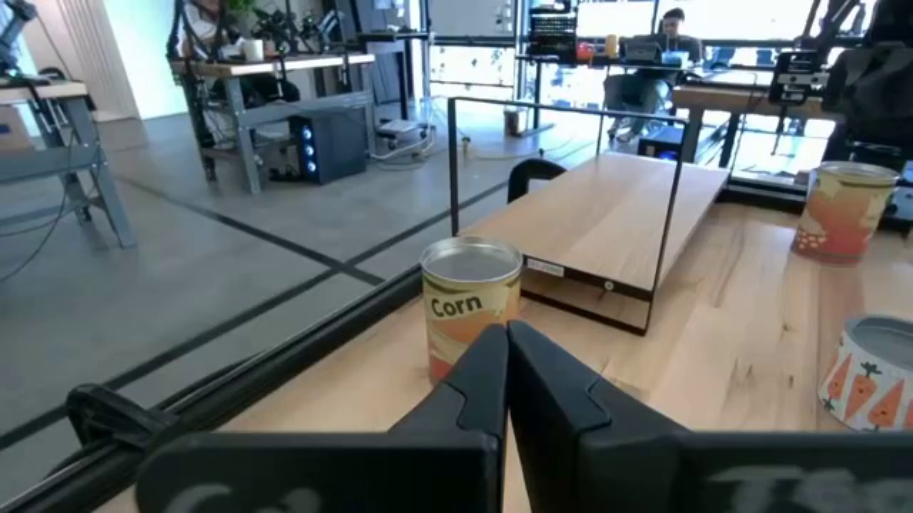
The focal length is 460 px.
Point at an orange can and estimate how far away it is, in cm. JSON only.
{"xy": [471, 264], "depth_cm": 32.1}
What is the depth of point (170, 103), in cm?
471.9
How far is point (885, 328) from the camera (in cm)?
31.4
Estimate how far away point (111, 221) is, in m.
2.368
